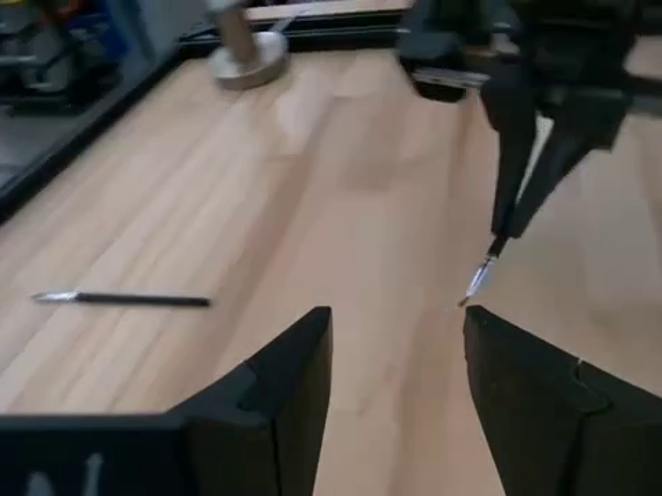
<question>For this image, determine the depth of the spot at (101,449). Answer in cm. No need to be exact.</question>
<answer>4 centimetres</answer>
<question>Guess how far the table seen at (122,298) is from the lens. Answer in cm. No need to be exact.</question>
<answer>32 centimetres</answer>
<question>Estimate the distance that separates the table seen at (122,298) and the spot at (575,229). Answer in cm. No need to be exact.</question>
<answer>31 centimetres</answer>
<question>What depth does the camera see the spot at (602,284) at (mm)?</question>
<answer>250 millimetres</answer>
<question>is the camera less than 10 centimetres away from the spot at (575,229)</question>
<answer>no</answer>
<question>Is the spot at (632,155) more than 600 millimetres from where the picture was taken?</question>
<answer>no</answer>
